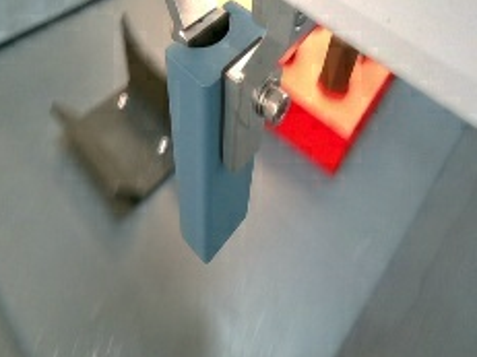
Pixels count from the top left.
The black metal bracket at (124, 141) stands 5.1 cm high.
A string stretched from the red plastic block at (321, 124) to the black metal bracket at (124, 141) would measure 21.4 cm.
